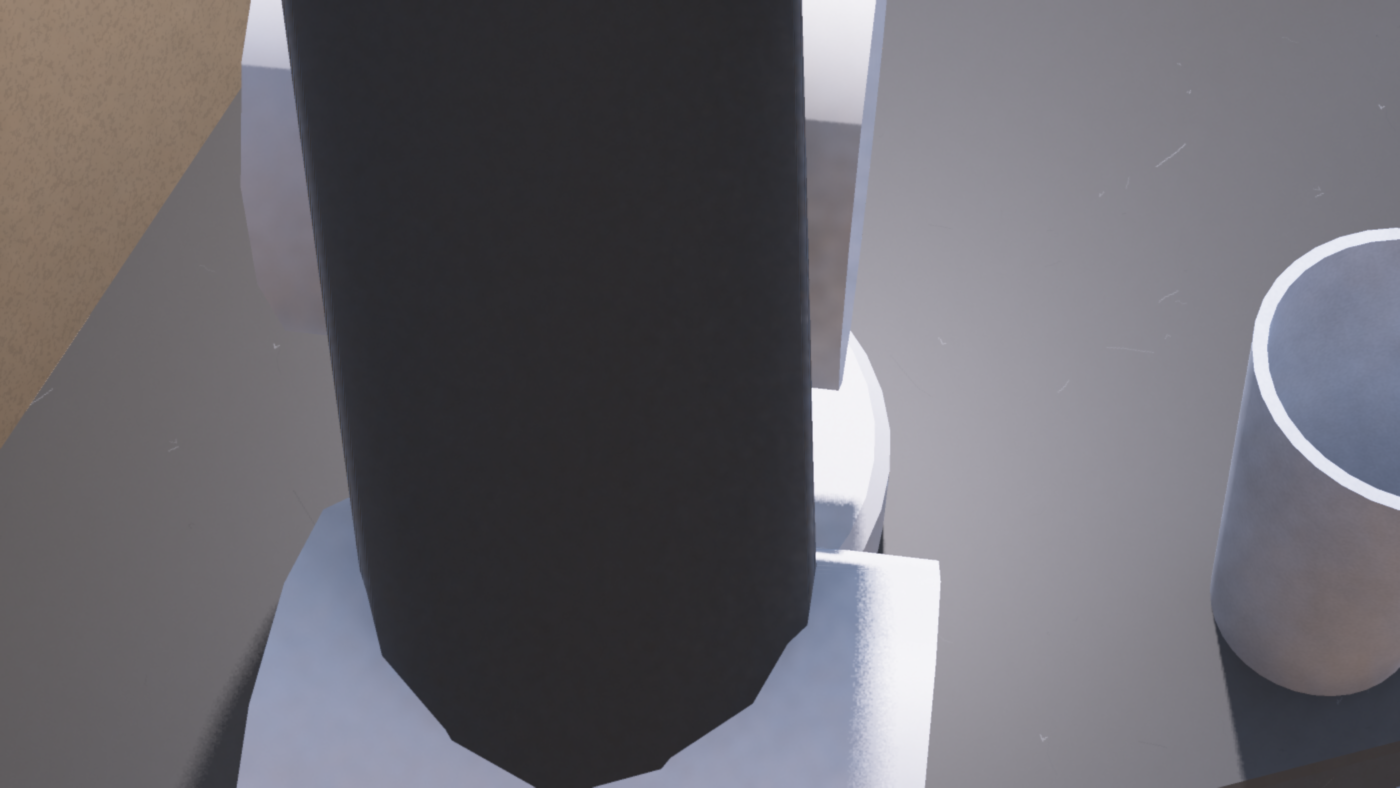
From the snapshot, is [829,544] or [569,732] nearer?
[569,732]

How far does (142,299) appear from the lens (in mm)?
573

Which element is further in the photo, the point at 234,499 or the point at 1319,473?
the point at 234,499

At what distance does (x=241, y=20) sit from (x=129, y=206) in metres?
0.069

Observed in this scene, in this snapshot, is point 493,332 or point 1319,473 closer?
point 493,332

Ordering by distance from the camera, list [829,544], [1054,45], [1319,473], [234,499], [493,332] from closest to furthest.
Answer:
[493,332], [1319,473], [829,544], [234,499], [1054,45]

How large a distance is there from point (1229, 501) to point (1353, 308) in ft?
0.170

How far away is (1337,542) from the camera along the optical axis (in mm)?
432

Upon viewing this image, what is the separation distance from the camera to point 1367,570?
0.436 m

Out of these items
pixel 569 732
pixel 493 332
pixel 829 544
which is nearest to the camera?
pixel 493 332

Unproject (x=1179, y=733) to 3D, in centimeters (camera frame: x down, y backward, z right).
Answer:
(8.2, -49.7, 11.6)

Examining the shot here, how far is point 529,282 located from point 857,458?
0.223 m

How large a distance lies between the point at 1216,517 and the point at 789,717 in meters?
0.233

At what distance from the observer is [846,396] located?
1.673ft

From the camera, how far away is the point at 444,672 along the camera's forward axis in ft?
1.062

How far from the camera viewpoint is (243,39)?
1.996 ft

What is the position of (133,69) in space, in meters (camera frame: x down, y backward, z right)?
(-0.087, -0.554, -0.152)

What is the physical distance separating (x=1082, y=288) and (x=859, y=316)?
0.063 meters

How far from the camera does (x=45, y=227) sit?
21.10 inches

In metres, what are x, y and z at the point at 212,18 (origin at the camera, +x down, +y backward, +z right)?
(-0.107, -0.587, -0.139)

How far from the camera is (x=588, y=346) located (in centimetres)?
29.3

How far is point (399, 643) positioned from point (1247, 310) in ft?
1.027

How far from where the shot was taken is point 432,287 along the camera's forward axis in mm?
293
